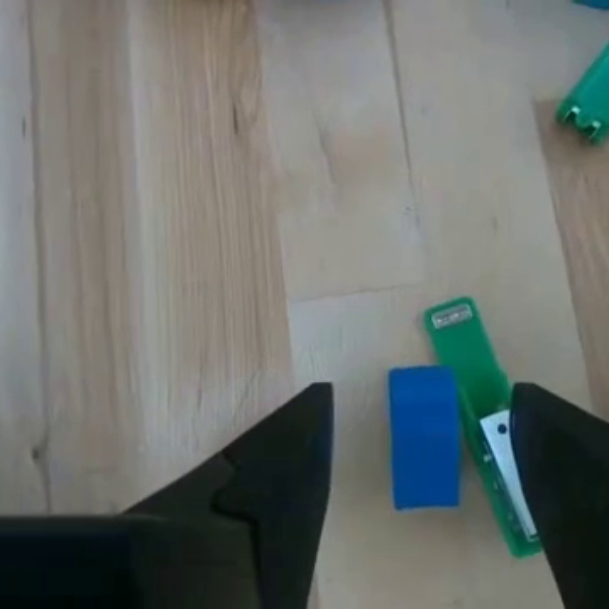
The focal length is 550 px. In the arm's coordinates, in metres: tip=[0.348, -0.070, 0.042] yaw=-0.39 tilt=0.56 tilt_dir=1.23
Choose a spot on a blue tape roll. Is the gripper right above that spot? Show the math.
Blue tape roll: at (423, 391)
Spot straight below the gripper: (419, 410)
Offset right in the picture ~ 0.001 m
Offset up in the picture ~ 0.005 m
Picture right, in the arm's axes = (cos(yaw), sin(yaw)) = (cos(-0.39), sin(-0.39)) = (0.925, -0.380)
Picture up, in the arm's axes = (-sin(yaw), cos(yaw)) = (0.380, 0.925)
Move = offset right * picture right + offset up * picture up = 0.001 * (0.925, -0.380) + 0.005 * (0.380, 0.925) = (0.003, 0.004) m
Goal = tip + move = (0.348, -0.070) + (0.003, 0.004) = (0.351, -0.066) m
Length of the move = sqrt(0.003**2 + 0.004**2) = 0.005 m
Lined up (within 0.02 m)? 0.005 < 0.02, so yes
